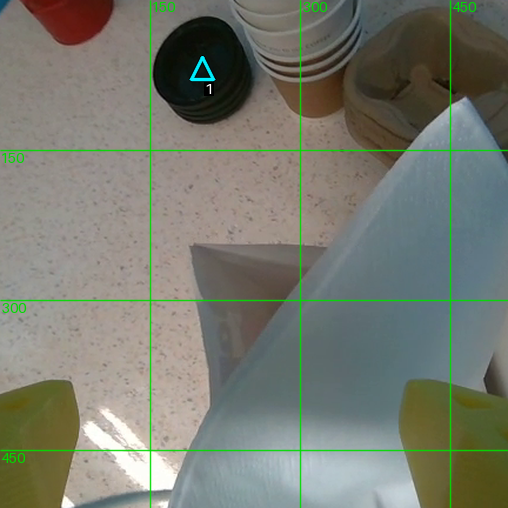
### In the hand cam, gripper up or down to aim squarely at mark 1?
Up

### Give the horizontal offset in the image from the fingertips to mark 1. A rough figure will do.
30 millimeters to the left

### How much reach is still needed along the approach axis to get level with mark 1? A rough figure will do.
Approx. 389 millimeters

